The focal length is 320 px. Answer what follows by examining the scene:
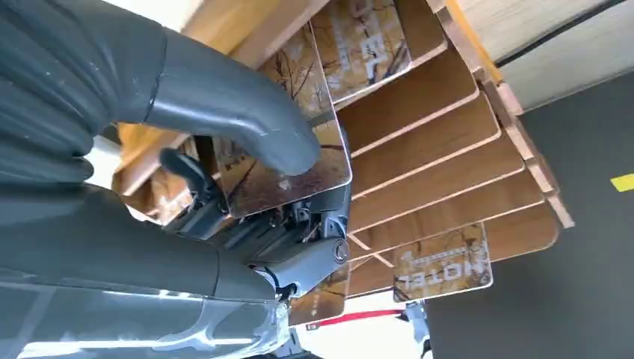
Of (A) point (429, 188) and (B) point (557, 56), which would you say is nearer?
(A) point (429, 188)

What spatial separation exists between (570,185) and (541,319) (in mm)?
105

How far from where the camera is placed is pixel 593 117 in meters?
0.261

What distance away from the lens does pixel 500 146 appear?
0.558 ft

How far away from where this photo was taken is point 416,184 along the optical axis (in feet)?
0.634

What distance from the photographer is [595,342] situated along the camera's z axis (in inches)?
7.20

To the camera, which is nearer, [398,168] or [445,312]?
[398,168]

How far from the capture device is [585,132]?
0.845 feet

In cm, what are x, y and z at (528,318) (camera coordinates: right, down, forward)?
(13.5, 8.7, 20.5)

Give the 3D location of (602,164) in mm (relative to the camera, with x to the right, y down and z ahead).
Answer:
(210, -12, 236)

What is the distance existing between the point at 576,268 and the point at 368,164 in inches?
6.08

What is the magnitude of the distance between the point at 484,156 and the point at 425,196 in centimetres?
3.8

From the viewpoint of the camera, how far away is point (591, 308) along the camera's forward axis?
19.2cm

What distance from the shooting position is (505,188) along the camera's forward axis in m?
0.194

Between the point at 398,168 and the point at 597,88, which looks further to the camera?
the point at 597,88

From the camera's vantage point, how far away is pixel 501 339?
206mm

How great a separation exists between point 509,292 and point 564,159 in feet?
0.388
